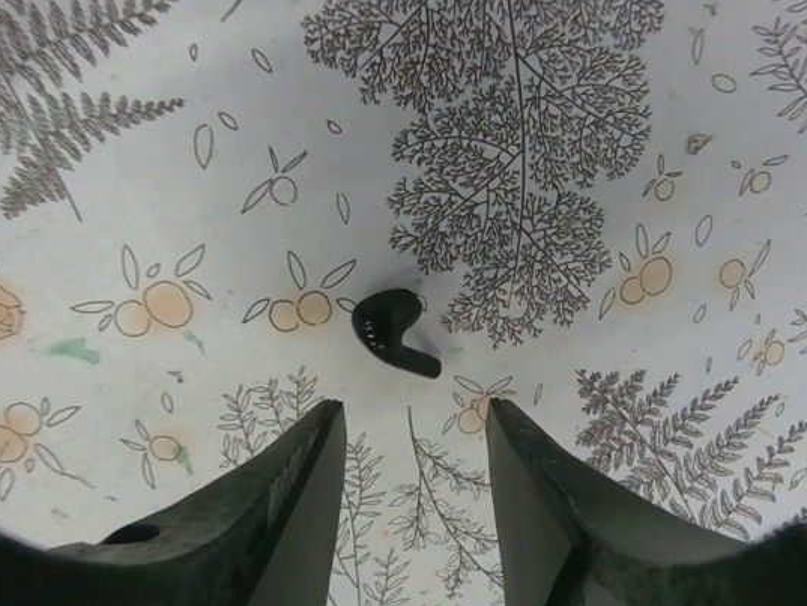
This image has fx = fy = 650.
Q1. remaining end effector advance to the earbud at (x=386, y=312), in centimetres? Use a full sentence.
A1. The approach-axis offset between the TCP and the earbud at (x=386, y=312) is 3.0 cm.

